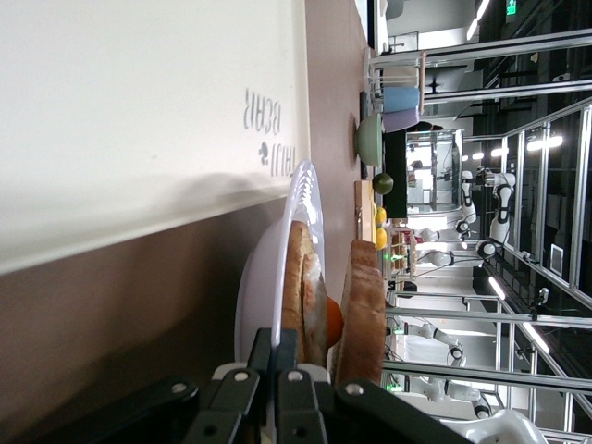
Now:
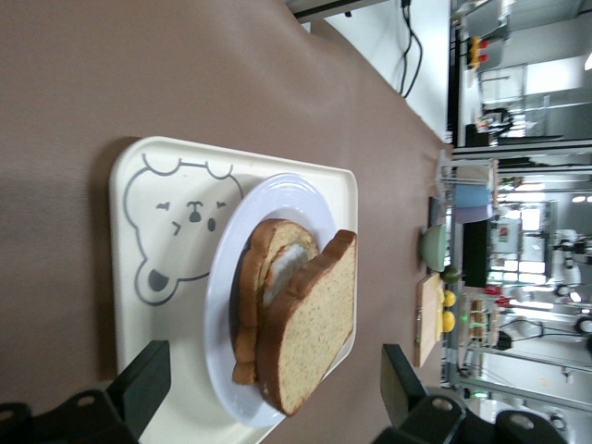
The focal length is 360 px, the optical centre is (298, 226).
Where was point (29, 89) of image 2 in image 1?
out of view
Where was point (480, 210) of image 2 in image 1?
[408, 113]
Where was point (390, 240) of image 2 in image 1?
[332, 100]
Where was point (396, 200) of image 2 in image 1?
[334, 55]
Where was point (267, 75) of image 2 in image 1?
out of view
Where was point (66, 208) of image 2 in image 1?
out of view
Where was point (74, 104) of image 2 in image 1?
out of view
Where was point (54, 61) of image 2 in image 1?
out of view
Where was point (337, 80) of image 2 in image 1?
out of view
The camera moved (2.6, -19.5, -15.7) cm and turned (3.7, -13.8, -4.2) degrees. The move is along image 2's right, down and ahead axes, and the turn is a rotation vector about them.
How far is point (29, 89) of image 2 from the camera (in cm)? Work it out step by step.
Same point in image 1: out of view, so can't triangulate
Depth ~ 17.7 cm
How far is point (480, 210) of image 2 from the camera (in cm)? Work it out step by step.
Same point in image 1: (408, 113)
Lens distortion: small
Without the rotation = (408, 113) rotated by (-3.7, 13.8, 4.2) degrees = (518, 139)
Shift in y = 139 - 210 = -71 px
Pixels from centre = 139 - 226 = -87 px
Depth = (focal length * move down - pixels from centre * move ahead) / shift = (360 * (-19.5) - (-87) * (-15.7)) / (-71) = (-7020 - 1365.9) / (-71) = -8385.9 / (-71) = 118.1 cm
